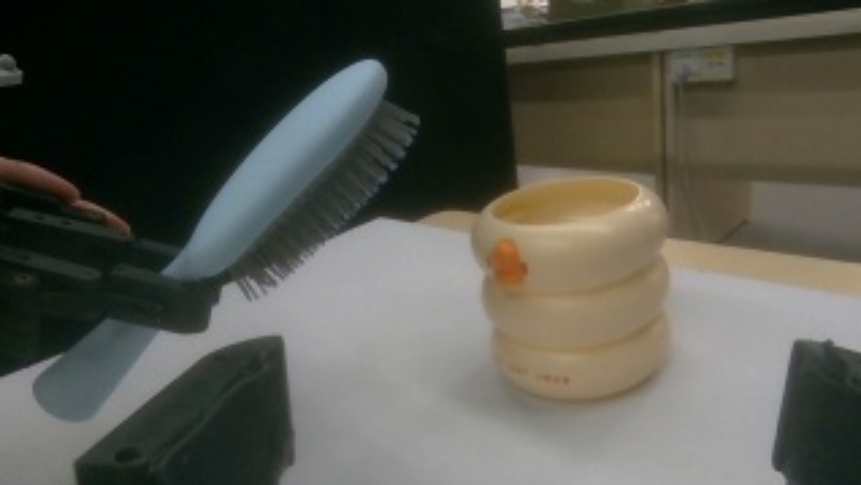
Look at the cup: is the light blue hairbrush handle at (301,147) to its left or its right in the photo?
Left
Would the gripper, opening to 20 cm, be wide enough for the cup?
Yep
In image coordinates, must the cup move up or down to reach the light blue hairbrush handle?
Up
